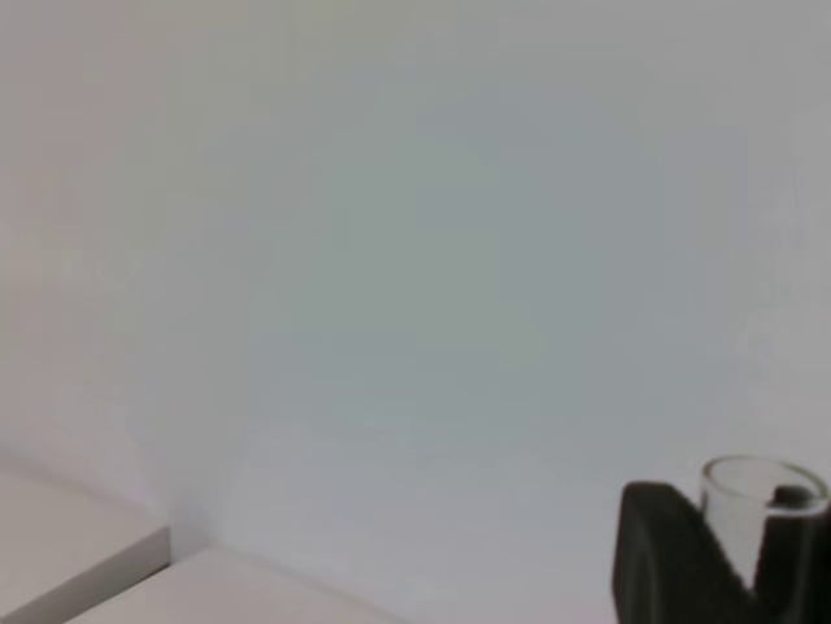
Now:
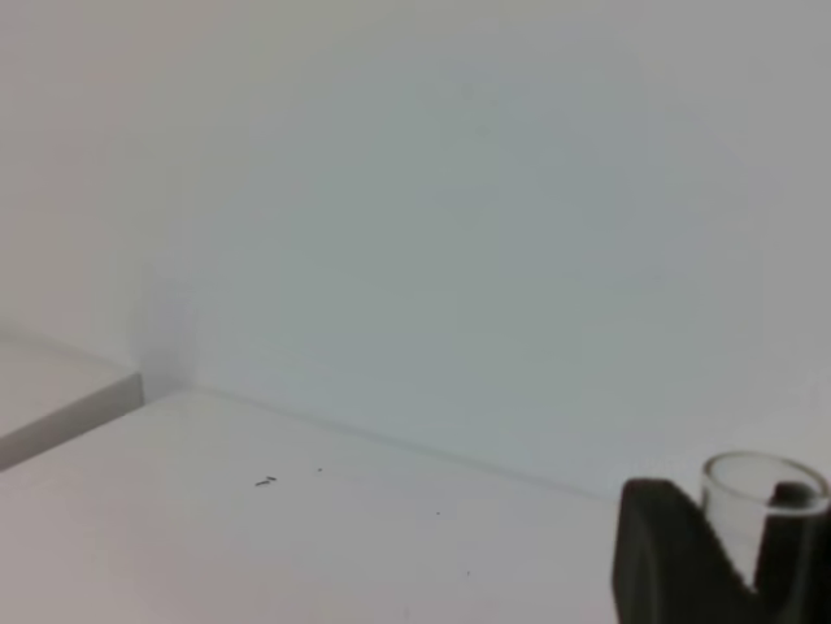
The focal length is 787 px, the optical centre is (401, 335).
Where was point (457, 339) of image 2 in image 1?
[458, 549]
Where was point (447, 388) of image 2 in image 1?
[448, 593]
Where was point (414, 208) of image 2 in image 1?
[421, 428]
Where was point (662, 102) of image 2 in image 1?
[637, 366]
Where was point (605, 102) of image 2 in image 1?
[588, 359]
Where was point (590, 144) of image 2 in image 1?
[575, 394]
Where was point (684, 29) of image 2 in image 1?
[655, 308]
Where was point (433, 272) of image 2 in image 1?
[436, 486]
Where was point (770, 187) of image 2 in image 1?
[734, 451]
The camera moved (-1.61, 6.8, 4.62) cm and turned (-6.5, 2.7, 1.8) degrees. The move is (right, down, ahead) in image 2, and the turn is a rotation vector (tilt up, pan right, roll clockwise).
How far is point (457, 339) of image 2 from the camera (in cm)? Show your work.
In image 1: (458, 549)
Lens distortion: small
Corrected for the turn = (458, 549) rotated by (6.5, -2.7, -1.8) degrees = (425, 454)
Parallax in y = 454 − 339 = 115 px
Pixels from centre = 454 − 335 = 119 px
Depth = (focal length × move down − pixels from centre × move ahead) ÷ parallax = (787 × 6.8 − 119 × 4.62) ÷ 115 = (5351.6 − 549.78) ÷ 115 = 4801.82 ÷ 115 = 41.8 cm
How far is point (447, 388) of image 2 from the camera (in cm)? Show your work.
In image 1: (448, 593)
Lens distortion: small
Corrected for the turn = (448, 593) rotated by (6.5, -2.7, -1.8) degrees = (416, 496)
Parallax in y = 496 − 388 = 108 px
Pixels from centre = 496 − 335 = 161 px
Depth = (focal length × move down − pixels from centre × move ahead) ÷ parallax = (787 × 6.8 − 161 × 4.62) ÷ 108 = (5351.6 − 743.82) ÷ 108 = 4607.78 ÷ 108 = 42.7 cm
